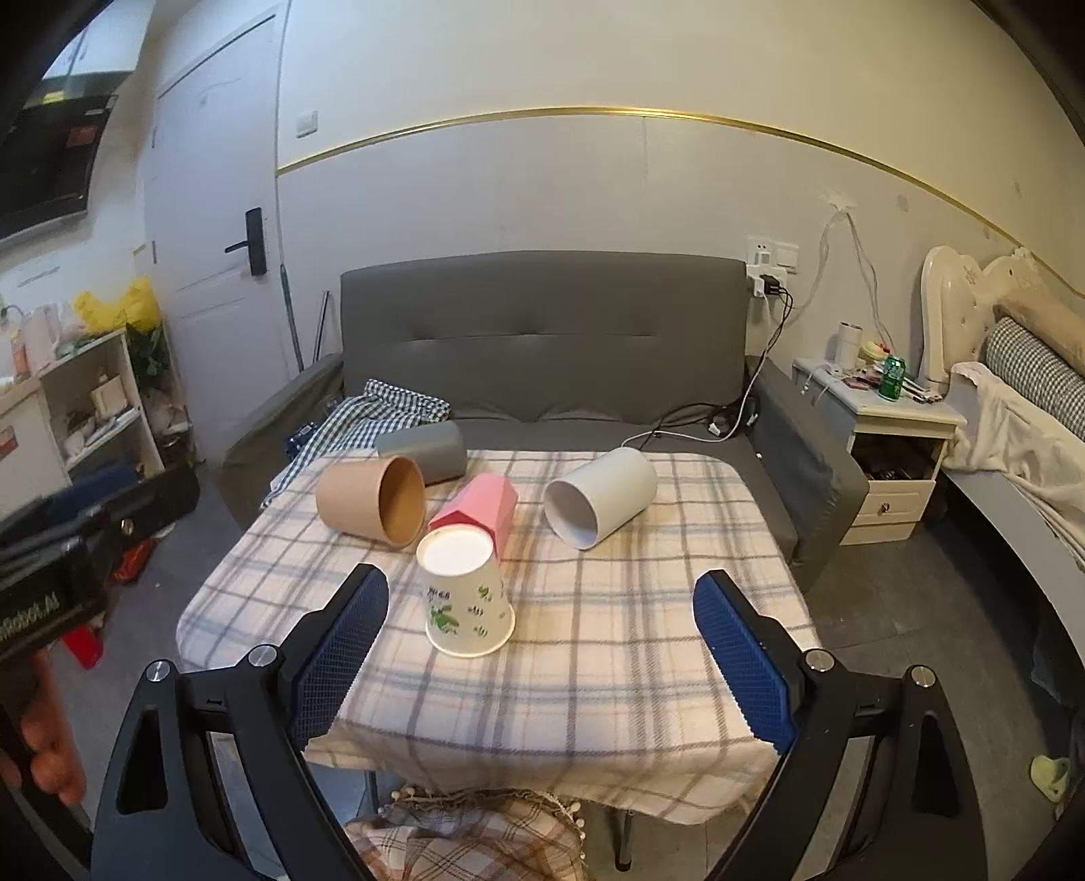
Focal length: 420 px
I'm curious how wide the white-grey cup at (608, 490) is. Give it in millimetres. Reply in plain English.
Side to side, the width of the white-grey cup at (608, 490) is about 65 mm.
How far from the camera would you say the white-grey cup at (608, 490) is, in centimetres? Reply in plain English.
Seen from the camera, the white-grey cup at (608, 490) lies at a depth of 36.7 cm.
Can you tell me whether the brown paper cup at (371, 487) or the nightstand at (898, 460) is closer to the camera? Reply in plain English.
Between the brown paper cup at (371, 487) and the nightstand at (898, 460), the lens is nearest to the brown paper cup.
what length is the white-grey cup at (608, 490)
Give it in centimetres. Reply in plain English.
Along its longest axis, the white-grey cup at (608, 490) measures 11.5 cm.
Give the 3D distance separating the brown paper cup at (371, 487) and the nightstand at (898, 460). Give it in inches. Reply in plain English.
The 3D distance between the brown paper cup at (371, 487) and the nightstand at (898, 460) comes to 54.8 in.
